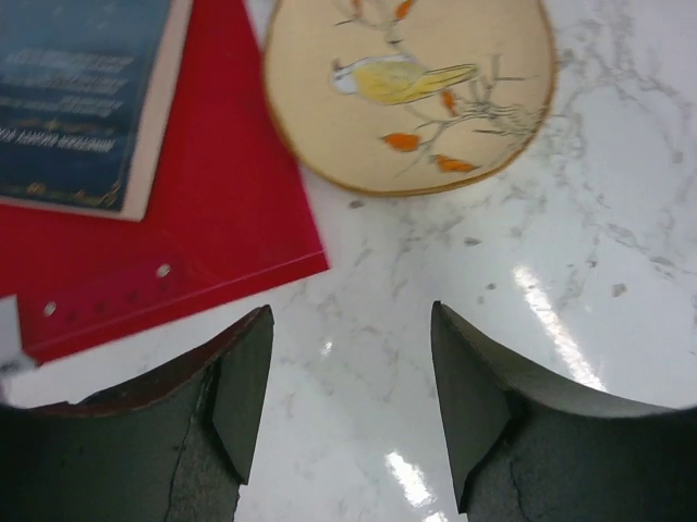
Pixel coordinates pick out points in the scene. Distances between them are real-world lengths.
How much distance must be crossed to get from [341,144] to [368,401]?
0.585 feet

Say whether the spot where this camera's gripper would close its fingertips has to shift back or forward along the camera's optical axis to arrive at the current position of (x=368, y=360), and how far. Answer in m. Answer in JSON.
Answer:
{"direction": "forward", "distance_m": 0.144}

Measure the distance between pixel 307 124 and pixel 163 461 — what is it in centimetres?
26.1

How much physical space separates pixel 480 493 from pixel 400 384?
202mm

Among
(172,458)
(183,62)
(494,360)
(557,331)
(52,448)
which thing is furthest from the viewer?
(183,62)

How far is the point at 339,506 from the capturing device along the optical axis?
0.283m

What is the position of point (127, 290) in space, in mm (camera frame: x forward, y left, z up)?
(303, 162, -20)

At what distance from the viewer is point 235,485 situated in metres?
0.105

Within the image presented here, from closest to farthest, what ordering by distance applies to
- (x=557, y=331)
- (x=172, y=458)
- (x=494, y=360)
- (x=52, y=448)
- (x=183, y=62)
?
(x=52, y=448)
(x=172, y=458)
(x=494, y=360)
(x=557, y=331)
(x=183, y=62)

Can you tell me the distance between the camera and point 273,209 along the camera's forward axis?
304 millimetres

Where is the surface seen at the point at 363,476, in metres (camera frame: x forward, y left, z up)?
(0.285, -0.006, -0.144)

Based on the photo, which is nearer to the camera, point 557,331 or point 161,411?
point 161,411

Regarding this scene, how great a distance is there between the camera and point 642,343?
284 mm

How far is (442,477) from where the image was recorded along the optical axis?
28.2 centimetres

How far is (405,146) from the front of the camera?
298 mm

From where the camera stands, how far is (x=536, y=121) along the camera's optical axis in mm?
279

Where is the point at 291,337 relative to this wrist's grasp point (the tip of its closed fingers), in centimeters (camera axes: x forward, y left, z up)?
(14.8, 4.2, -3.4)

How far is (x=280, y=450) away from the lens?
289 mm

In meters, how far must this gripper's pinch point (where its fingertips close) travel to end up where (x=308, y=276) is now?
0.156

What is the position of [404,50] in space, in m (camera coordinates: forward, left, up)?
(0.305, -0.036, 0.153)

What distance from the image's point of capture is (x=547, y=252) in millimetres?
294

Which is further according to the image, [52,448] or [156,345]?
[156,345]

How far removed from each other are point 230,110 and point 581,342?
0.981 ft

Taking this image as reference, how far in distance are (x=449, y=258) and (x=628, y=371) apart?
0.141m

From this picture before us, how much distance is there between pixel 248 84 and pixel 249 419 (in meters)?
0.273

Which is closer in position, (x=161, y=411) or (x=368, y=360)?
(x=161, y=411)

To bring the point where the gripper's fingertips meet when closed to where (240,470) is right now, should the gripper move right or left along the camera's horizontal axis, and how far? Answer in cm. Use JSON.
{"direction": "left", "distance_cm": 2.7}
